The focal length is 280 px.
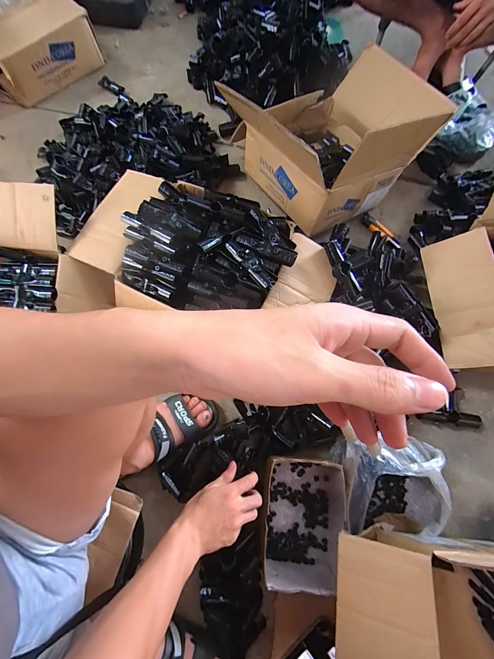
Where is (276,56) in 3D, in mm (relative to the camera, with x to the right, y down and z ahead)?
(88, -809, 823)

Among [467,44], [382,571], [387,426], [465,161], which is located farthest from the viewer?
[465,161]

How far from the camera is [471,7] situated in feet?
2.231

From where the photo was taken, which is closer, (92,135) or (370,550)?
(370,550)

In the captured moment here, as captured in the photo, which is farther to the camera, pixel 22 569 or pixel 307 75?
pixel 307 75

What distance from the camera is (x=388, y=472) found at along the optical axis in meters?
0.494

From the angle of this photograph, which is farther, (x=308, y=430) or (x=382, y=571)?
(x=308, y=430)

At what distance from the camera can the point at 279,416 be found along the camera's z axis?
62.0cm

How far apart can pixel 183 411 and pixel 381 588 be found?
1.466 feet

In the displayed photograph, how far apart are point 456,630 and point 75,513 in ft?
2.218

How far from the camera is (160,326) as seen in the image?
0.141 m

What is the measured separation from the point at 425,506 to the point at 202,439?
1.571ft

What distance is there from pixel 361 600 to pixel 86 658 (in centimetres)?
39.4

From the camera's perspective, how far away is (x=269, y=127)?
2.128 ft

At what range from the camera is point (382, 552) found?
450 mm

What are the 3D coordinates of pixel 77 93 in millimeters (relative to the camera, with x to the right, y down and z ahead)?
(-596, -828, 975)

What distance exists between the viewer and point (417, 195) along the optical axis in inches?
33.95

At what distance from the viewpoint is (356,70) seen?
746mm

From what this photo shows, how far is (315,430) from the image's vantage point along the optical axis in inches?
24.94

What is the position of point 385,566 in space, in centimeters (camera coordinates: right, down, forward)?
(22.0, 37.7, 44.1)

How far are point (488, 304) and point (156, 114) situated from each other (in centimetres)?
103.2

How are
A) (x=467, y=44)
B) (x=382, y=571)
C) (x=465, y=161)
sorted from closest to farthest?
(x=382, y=571), (x=467, y=44), (x=465, y=161)

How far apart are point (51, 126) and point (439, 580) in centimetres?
153.7
